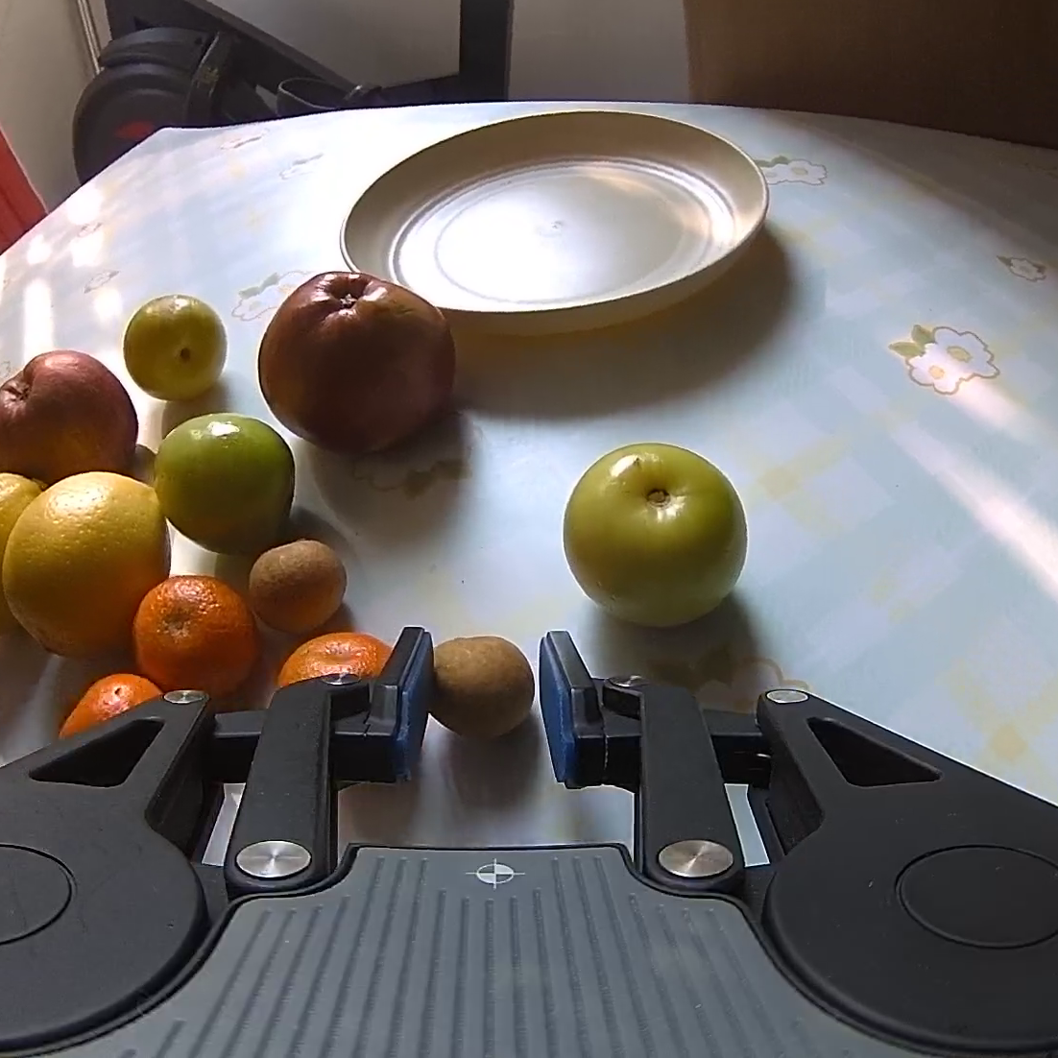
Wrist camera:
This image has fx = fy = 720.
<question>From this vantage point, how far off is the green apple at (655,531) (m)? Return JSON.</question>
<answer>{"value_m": 0.164}</answer>
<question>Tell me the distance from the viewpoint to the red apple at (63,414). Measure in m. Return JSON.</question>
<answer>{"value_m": 0.235}</answer>
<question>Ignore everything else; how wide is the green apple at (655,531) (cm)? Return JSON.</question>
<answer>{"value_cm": 4.6}</answer>
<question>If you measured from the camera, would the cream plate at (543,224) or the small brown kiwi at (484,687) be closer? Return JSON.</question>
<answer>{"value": "small brown kiwi"}</answer>
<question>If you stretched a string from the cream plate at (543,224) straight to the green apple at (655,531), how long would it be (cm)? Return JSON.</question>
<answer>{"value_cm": 21.4}</answer>
